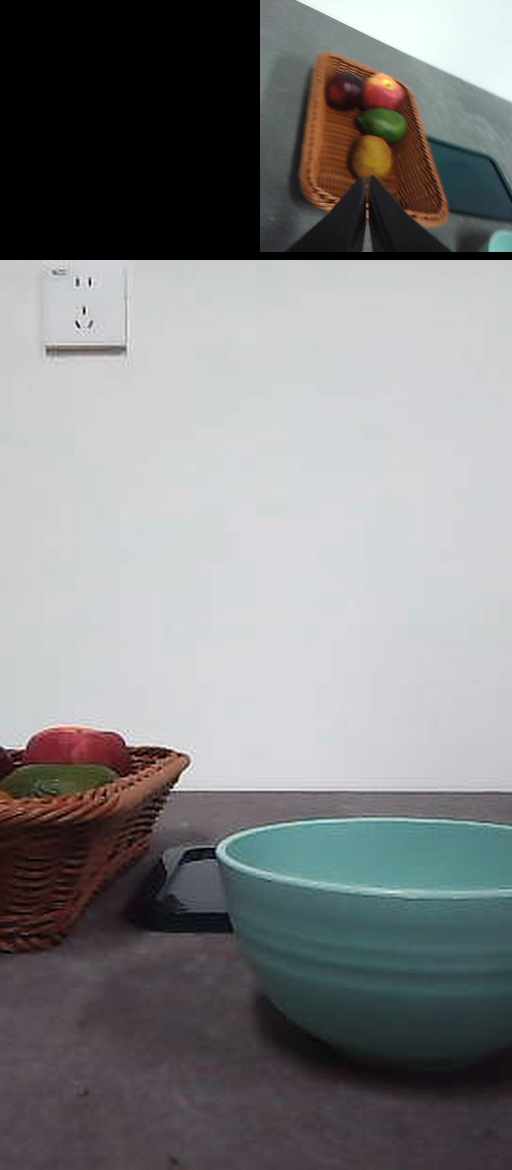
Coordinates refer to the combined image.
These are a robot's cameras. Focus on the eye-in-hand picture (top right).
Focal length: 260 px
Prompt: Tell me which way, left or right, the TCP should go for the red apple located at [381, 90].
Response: right

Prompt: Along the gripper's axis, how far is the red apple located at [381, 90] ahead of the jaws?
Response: ~31.3 centimeters

